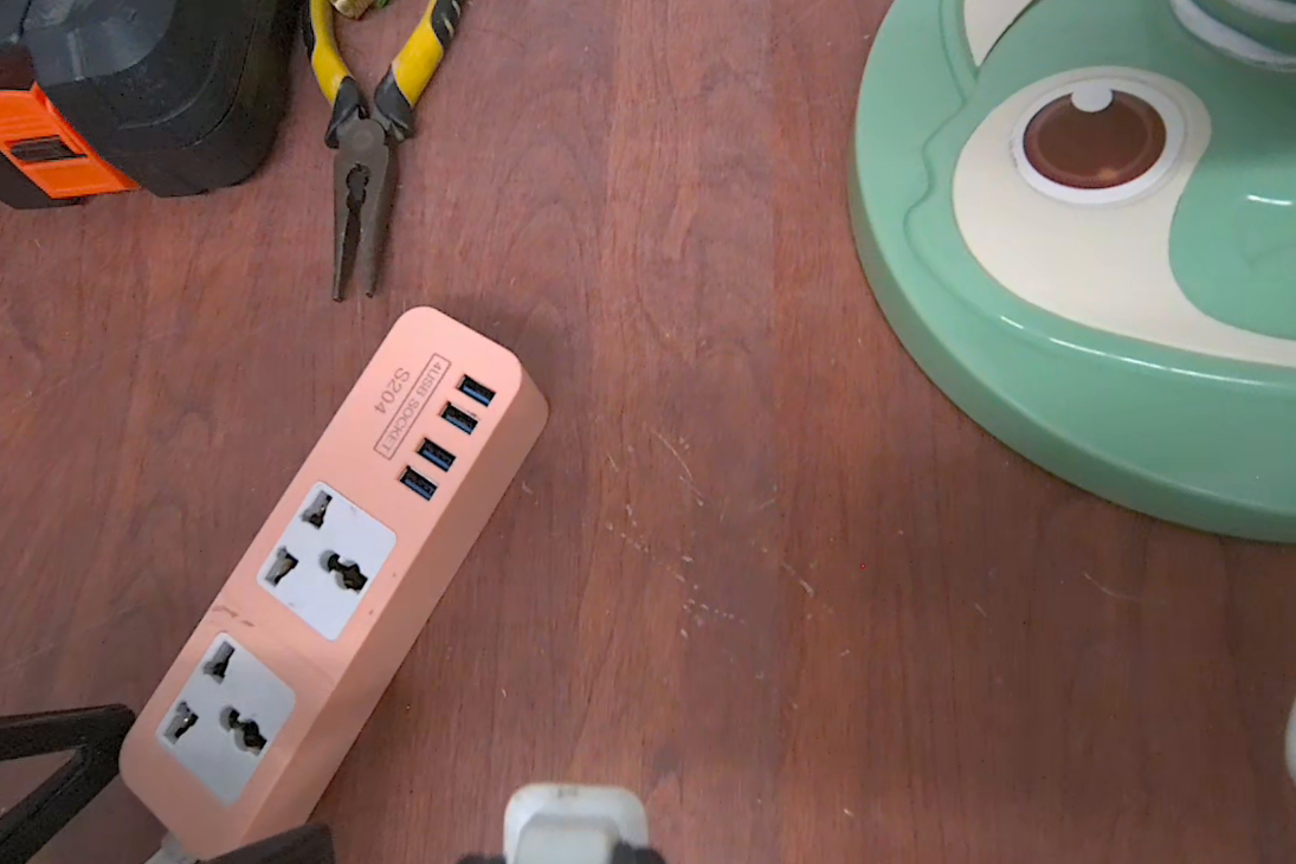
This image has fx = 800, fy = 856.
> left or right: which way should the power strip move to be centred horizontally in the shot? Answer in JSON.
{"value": "right"}
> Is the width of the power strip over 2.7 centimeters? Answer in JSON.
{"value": true}
